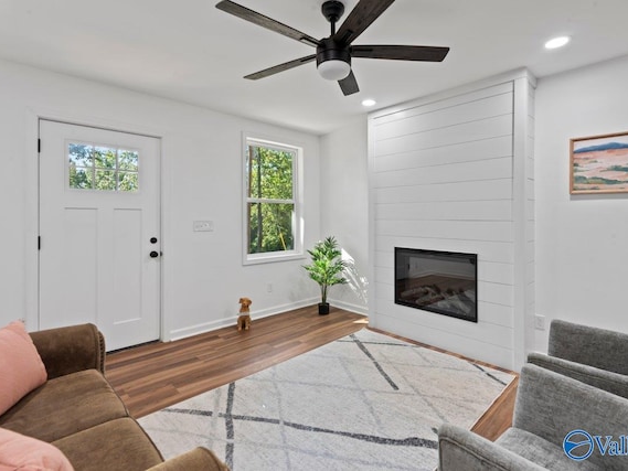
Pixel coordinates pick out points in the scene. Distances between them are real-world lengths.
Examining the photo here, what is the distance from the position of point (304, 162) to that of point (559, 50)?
3064 millimetres

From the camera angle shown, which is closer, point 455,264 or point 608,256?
point 608,256

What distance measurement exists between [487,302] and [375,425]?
156cm

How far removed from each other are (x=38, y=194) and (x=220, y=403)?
226cm

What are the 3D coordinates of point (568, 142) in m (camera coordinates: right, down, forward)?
(2.10, -0.76, 2.69)

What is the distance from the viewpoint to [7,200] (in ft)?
8.85

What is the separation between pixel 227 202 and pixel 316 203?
4.62 feet

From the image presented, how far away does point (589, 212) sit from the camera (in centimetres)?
260

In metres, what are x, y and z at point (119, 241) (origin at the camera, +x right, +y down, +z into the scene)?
(-1.85, 0.05, 3.27)

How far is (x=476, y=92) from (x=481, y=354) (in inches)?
92.6

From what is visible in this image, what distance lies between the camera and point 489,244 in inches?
114

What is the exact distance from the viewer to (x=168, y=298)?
3521 millimetres

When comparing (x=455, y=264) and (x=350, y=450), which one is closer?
(x=350, y=450)

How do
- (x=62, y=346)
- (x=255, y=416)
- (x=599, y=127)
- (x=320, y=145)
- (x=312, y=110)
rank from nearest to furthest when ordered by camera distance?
(x=62, y=346) < (x=255, y=416) < (x=599, y=127) < (x=312, y=110) < (x=320, y=145)

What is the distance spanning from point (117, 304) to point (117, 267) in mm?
359

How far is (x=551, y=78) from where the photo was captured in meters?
2.79

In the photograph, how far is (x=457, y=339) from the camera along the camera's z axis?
3129 mm

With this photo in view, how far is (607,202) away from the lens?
2.53 metres

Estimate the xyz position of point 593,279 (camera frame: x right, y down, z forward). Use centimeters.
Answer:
(222, 35, 260)

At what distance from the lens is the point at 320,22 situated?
83.3 inches

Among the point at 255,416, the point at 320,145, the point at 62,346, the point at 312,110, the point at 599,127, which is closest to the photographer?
the point at 62,346

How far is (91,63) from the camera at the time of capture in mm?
2687

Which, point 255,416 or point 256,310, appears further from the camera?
point 256,310
